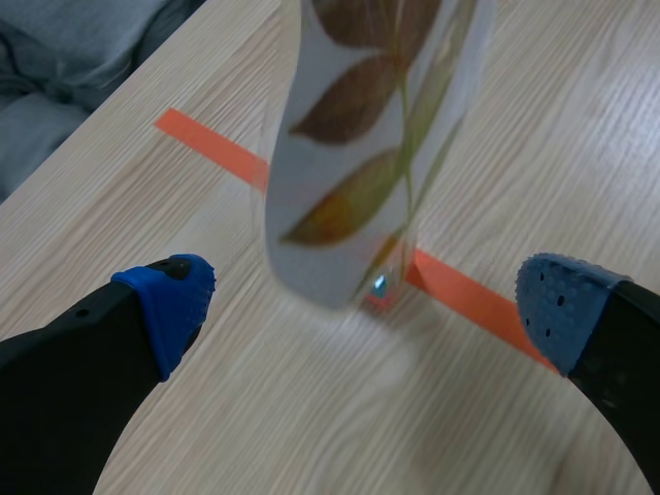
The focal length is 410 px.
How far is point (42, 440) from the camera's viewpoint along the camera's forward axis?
64mm

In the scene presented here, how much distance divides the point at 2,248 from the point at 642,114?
1.443 ft

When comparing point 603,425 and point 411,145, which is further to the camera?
point 603,425

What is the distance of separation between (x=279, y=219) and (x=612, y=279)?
0.231 feet

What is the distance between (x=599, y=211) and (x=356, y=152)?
192 mm

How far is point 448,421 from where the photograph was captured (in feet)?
0.636

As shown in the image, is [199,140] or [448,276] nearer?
[448,276]

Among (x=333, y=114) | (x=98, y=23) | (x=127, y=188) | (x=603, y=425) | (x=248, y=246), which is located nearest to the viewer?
(x=333, y=114)

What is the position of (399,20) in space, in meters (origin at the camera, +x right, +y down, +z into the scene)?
(0.012, -0.042, 0.072)

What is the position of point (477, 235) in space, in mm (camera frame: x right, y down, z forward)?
(81, -11, 227)

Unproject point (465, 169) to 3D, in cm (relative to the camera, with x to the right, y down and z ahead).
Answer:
(8.0, -5.2, 24.5)

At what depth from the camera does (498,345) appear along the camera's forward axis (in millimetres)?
202

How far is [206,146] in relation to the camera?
296mm

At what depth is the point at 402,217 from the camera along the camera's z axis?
132 mm

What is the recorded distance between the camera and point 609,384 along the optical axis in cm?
8.2

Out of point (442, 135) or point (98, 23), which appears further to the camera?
point (98, 23)

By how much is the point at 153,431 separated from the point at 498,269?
0.209 meters

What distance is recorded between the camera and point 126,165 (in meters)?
0.306

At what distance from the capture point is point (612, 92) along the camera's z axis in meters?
0.245

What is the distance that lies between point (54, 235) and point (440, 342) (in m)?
0.279

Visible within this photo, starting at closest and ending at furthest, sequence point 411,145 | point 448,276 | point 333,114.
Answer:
point 333,114
point 411,145
point 448,276

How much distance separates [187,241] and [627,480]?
0.263 meters

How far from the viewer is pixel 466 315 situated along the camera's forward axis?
211 mm
